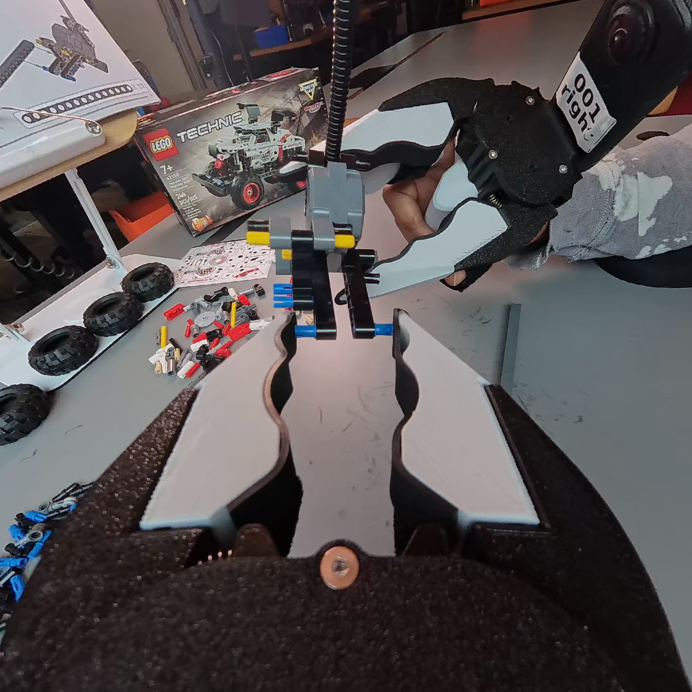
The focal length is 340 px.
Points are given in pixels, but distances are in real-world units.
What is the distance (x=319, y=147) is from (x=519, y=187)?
11.1 cm

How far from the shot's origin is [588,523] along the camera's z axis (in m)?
0.061

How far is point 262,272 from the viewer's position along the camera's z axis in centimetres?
40.8

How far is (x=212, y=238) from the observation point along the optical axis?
1.640 ft

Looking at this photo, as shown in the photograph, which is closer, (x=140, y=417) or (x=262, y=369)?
(x=262, y=369)

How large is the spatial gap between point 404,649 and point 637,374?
0.859 ft

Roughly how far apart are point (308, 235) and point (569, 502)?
0.115 meters

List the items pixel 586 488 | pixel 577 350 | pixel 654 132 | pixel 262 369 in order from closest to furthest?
1. pixel 586 488
2. pixel 262 369
3. pixel 577 350
4. pixel 654 132

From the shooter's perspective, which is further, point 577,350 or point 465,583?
point 577,350

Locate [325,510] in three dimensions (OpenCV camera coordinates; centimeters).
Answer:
(-1.2, 10.0, 20.4)

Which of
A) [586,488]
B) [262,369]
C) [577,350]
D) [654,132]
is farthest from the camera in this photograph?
[654,132]

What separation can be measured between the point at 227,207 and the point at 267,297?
22.5 cm

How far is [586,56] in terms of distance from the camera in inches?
6.26

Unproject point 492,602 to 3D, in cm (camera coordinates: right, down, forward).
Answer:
(2.1, 3.6, 4.7)

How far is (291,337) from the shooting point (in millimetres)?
121

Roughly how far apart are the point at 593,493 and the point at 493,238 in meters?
0.151

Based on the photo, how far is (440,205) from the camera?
0.714ft

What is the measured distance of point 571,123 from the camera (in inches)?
7.44

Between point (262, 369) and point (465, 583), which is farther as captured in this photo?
point (262, 369)

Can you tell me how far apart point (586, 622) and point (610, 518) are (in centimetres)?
2.1

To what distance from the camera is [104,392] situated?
31.7 centimetres

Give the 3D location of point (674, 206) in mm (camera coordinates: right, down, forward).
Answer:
(246, -105, 250)

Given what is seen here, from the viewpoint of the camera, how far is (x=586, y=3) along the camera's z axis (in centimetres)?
116.1
